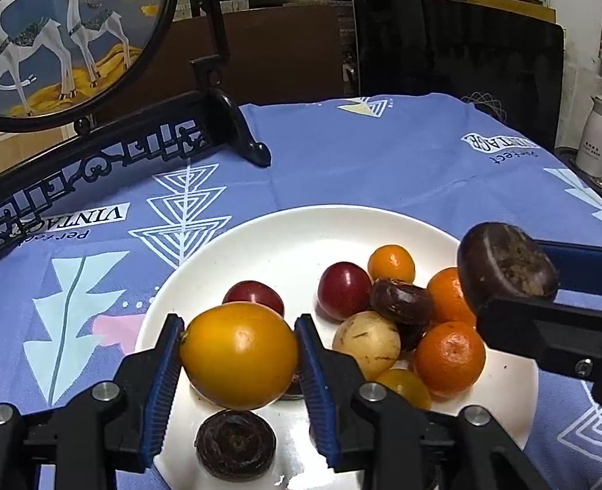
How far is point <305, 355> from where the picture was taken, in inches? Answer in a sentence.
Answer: The camera sees point <305, 355> at a depth of 4.1 inches.
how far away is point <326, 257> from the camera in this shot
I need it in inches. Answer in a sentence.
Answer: The z-distance from the camera to point <326, 257> is 11.4 inches.
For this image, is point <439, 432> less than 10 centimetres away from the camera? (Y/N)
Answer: Y
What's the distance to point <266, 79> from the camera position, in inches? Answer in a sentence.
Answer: Looking through the camera, point <266, 79> is about 41.1 inches away.
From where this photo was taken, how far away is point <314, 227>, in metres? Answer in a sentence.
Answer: From the viewpoint of this photo, point <314, 227> is 0.294 metres away.
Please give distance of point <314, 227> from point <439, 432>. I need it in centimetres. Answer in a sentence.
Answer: The estimated distance from point <439, 432> to point <314, 227> is 23.0 centimetres.
